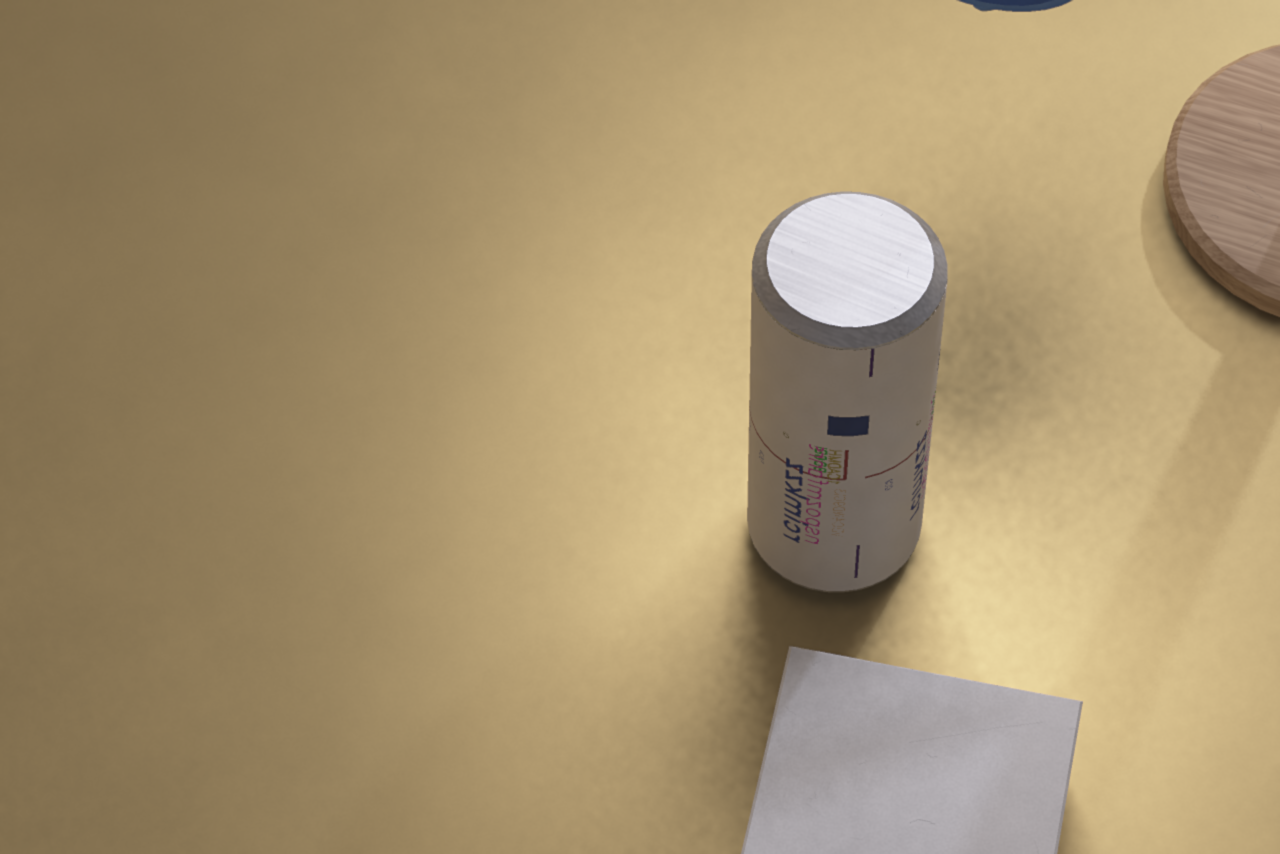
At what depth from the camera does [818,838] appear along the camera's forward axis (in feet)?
2.80

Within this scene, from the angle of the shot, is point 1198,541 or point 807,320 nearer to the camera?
point 807,320

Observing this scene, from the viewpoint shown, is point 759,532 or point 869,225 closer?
point 869,225

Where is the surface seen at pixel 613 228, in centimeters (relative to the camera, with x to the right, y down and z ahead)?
(-0.9, -6.5, 102.9)

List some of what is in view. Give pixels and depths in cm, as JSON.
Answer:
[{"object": "can", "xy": [842, 388], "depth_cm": 85.7}]

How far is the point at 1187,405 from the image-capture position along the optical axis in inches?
38.82

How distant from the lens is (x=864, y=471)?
892 millimetres

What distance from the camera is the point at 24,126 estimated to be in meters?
1.06

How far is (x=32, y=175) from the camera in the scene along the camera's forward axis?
3.432ft

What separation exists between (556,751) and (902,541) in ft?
0.39

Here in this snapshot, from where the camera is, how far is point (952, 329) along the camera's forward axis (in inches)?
39.53

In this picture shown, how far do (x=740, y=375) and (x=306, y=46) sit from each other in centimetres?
20.1

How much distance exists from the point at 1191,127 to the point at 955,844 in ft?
0.96

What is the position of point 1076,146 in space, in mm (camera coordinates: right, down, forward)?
(144, -93, 1045)

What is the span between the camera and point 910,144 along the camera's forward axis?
1.05 meters

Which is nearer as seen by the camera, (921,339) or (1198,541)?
(921,339)

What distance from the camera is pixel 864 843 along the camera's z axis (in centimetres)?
85.2

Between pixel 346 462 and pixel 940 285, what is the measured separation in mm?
221
